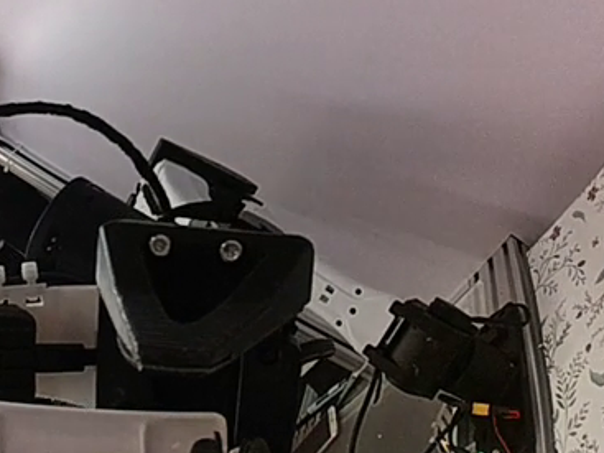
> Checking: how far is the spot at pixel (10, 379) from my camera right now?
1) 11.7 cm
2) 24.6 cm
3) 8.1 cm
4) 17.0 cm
4
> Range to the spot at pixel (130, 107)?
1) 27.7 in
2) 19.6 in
1
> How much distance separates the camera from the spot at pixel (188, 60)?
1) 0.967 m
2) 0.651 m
2
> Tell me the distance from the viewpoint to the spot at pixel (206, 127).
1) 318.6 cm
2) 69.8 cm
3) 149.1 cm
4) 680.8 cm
2
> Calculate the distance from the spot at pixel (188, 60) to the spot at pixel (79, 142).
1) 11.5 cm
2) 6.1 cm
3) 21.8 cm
3
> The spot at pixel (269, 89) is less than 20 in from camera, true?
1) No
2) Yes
1
